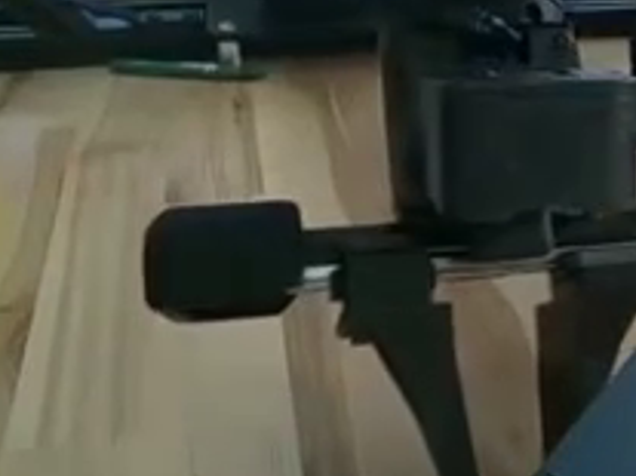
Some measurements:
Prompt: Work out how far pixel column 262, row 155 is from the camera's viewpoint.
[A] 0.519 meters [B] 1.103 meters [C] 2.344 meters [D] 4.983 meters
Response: A

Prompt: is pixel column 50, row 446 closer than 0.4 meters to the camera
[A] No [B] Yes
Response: B

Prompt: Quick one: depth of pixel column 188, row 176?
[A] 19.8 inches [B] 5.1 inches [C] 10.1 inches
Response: A

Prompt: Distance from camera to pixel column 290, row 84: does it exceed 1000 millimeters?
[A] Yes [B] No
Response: B

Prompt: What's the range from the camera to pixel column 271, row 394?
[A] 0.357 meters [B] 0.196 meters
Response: A

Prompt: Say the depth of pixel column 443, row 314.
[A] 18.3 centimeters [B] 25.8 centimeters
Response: B

